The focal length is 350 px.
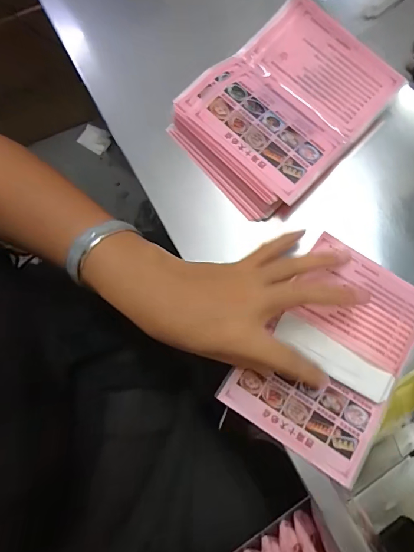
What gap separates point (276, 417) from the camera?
285 millimetres

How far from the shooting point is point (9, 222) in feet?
1.061

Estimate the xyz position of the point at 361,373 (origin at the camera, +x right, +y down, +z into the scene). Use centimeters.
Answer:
(12.4, 7.5, 26.7)

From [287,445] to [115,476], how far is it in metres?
0.175

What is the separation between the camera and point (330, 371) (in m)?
0.273

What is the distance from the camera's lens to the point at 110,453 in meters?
0.374

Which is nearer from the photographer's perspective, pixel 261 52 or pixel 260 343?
pixel 260 343

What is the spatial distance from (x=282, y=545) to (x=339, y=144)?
38.0cm

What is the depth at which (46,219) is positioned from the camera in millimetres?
318

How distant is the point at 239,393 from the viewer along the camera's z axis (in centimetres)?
29.5

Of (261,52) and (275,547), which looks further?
(275,547)

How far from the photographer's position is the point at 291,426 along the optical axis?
282mm

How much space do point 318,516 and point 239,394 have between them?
177 millimetres

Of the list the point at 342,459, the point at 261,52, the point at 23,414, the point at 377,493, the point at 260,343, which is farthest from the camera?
the point at 377,493

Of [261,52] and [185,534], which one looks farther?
[185,534]

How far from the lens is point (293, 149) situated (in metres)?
0.280

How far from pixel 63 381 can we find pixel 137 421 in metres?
0.085

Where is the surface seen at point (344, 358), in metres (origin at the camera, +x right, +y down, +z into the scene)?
(0.111, 0.063, 0.270)

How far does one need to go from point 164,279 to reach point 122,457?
20.8cm

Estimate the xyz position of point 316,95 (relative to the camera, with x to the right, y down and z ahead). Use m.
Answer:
(0.102, -0.168, 0.293)

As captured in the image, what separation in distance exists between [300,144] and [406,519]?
40.7 cm

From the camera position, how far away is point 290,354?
0.246 meters

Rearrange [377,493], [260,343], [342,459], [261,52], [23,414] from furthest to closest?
[377,493], [23,414], [261,52], [342,459], [260,343]
